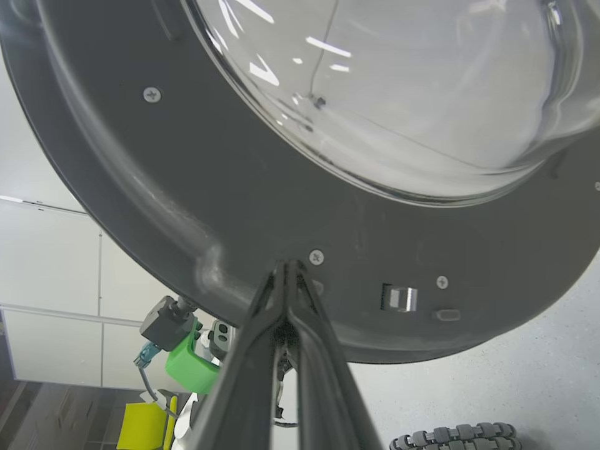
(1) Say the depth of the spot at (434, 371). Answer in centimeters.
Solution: 64.7
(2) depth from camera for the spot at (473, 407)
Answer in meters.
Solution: 0.544
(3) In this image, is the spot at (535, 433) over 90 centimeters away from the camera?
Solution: no
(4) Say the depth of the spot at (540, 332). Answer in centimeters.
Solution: 49.3
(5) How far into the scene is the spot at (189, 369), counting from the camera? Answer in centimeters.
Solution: 20.7
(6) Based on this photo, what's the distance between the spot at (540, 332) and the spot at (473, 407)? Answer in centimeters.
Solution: 17.6
